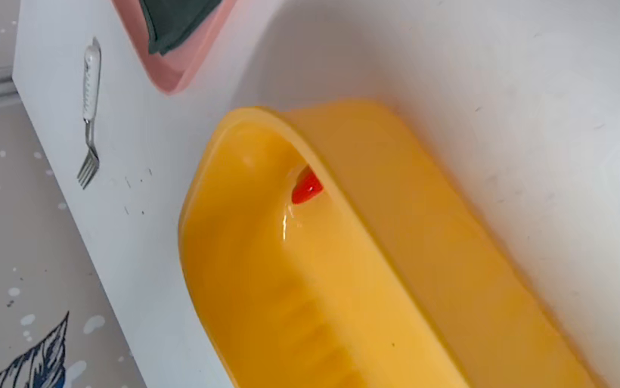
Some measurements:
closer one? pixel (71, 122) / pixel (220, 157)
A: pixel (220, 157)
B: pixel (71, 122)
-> A
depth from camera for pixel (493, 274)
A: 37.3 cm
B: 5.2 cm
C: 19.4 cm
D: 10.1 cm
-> C
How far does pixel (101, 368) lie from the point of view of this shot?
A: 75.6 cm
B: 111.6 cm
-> A
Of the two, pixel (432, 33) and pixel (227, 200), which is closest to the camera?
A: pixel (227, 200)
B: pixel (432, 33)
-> B
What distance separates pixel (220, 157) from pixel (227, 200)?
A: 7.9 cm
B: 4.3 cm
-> B
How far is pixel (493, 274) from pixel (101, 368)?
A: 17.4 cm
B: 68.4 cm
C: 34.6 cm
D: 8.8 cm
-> B
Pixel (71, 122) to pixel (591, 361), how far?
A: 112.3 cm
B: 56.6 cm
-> B
